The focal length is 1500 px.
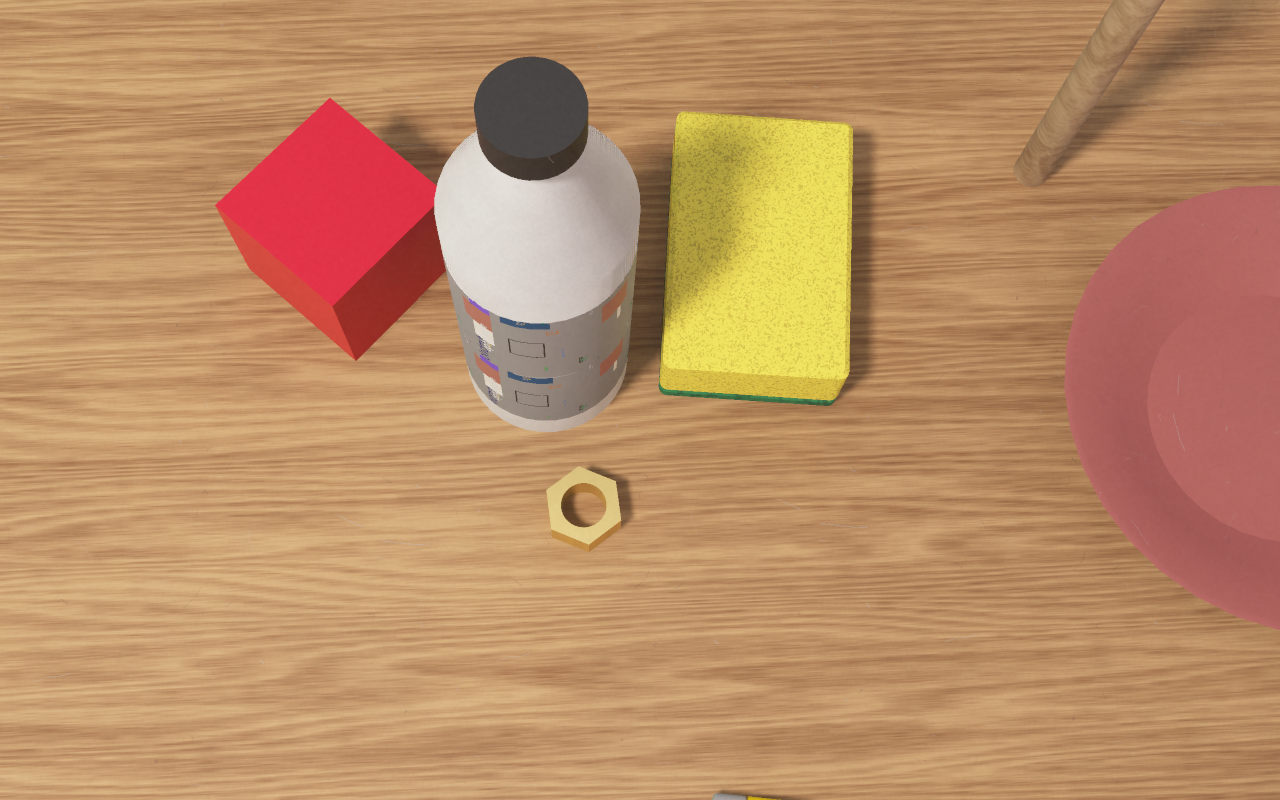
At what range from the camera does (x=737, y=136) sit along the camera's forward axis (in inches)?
22.48

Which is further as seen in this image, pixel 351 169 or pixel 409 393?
pixel 409 393

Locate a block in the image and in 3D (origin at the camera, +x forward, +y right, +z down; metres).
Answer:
(338, 228), at (0.528, -0.106, -0.061)

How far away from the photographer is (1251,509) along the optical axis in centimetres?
56.5

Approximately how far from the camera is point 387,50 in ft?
2.020

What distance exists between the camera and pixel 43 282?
57.9 centimetres

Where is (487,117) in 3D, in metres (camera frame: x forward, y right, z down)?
(0.391, -0.040, -0.074)

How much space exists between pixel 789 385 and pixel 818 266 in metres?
0.046

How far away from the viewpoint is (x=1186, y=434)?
22.55 inches

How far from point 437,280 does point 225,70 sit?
0.128 metres

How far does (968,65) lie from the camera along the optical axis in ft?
2.046

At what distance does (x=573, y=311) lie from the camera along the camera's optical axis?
45.4cm

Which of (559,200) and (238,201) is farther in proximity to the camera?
(238,201)

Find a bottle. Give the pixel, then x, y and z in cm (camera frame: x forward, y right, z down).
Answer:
[540, 248], at (42.4, -2.8, -4.3)

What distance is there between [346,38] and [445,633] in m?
0.250

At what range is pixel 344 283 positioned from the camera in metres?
0.522

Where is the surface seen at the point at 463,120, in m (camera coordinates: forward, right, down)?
(0.607, -0.072, -0.113)

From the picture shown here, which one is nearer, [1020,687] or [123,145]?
[1020,687]

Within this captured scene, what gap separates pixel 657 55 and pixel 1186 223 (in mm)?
222
